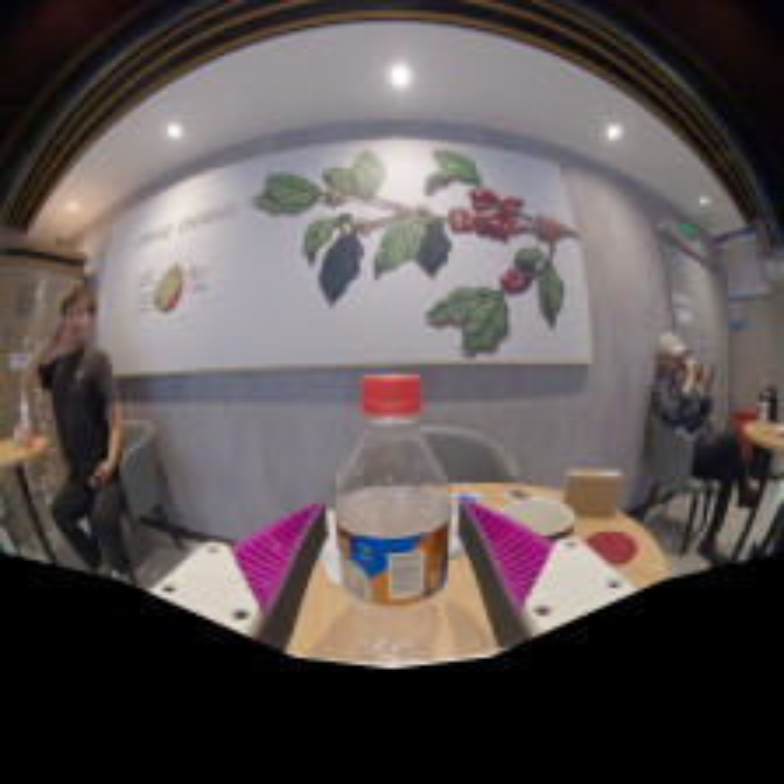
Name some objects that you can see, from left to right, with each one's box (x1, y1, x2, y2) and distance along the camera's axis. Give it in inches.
coffee cherry wall poster: [252, 147, 578, 357], 48.4 in
gray chair: [420, 427, 518, 483], 45.9 in
white bowl: [500, 497, 574, 539], 11.6 in
red round coaster: [584, 532, 637, 567], 11.5 in

